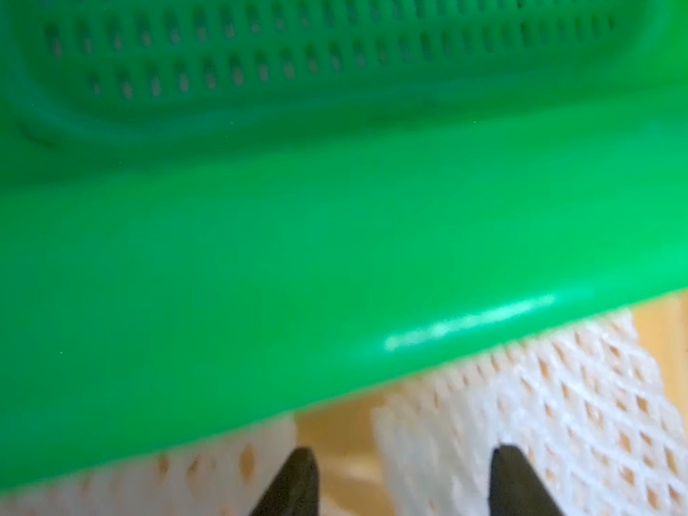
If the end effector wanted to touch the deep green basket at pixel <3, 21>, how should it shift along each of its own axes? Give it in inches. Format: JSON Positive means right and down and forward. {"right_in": -3.6, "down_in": -3.0, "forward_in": 2.0}
